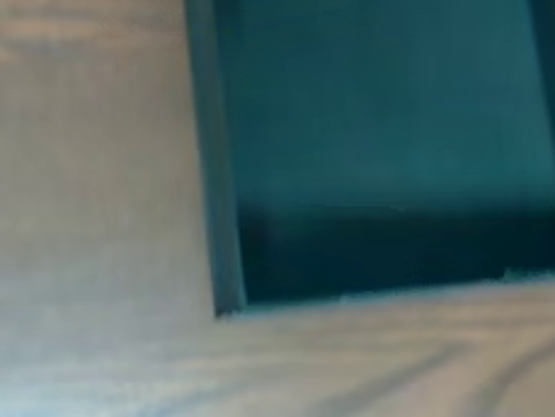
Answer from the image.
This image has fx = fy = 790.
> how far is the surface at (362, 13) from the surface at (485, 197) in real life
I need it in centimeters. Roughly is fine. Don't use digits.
Twelve centimetres
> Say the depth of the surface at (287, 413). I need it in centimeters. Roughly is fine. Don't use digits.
Forty centimetres
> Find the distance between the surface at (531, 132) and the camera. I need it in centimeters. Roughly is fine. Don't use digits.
Forty-five centimetres
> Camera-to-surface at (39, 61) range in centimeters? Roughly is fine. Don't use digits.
Forty-one centimetres
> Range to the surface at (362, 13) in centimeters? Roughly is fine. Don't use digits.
Forty-four centimetres
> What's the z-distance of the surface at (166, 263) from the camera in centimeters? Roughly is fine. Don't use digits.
Forty centimetres
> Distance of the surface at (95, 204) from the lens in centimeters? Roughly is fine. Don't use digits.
Forty centimetres
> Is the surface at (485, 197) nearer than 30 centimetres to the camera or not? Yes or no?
No
